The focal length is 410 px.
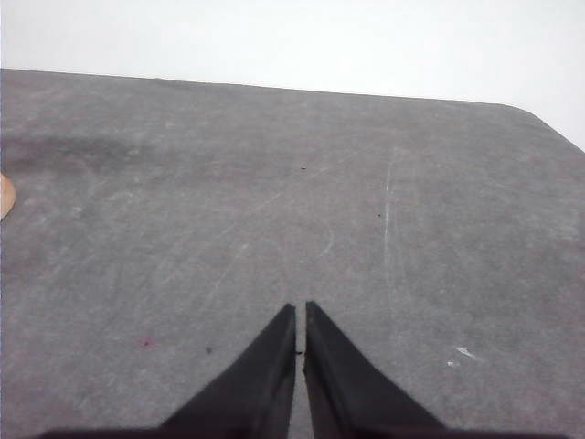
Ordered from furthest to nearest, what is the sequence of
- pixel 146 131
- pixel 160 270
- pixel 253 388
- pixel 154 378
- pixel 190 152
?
pixel 146 131
pixel 190 152
pixel 160 270
pixel 154 378
pixel 253 388

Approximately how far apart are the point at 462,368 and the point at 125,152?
38.8 centimetres

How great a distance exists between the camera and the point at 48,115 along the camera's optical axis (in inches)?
20.47

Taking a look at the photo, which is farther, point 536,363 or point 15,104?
point 15,104

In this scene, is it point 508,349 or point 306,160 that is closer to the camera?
point 508,349

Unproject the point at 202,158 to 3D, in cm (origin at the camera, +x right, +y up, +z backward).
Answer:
(-10.7, 6.5, -45.4)

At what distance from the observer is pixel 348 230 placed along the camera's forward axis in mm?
360

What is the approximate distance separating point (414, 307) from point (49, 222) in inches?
11.49

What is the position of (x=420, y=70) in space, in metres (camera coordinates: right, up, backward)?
(0.195, 0.238, -0.672)

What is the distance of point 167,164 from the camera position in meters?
0.437

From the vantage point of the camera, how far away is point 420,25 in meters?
0.637

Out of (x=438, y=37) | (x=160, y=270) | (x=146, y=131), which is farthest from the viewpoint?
(x=438, y=37)

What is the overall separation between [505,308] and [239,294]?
188 mm

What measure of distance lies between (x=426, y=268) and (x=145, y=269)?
21.2 centimetres

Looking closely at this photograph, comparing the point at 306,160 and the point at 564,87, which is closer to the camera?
the point at 306,160

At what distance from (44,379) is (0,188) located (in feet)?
0.680

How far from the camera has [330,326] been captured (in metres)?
0.108

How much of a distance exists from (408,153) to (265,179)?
0.192 metres

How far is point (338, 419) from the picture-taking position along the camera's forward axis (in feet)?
0.234

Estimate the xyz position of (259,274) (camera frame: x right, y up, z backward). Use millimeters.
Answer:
(-30, -42, -303)

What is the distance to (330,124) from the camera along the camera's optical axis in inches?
22.49

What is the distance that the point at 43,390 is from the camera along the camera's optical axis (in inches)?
8.51

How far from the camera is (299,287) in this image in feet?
0.967
